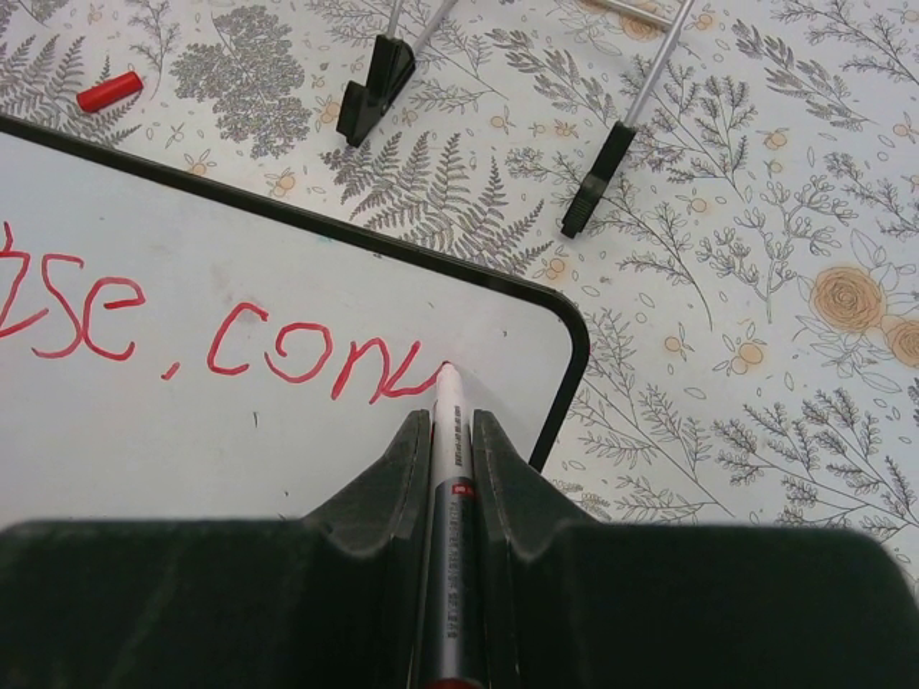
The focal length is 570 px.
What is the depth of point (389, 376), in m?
0.19
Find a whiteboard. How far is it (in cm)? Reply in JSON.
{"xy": [183, 330], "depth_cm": 20.3}
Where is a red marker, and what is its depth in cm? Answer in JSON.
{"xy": [109, 92], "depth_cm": 37.5}
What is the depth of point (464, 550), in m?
0.10
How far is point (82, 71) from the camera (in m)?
0.39
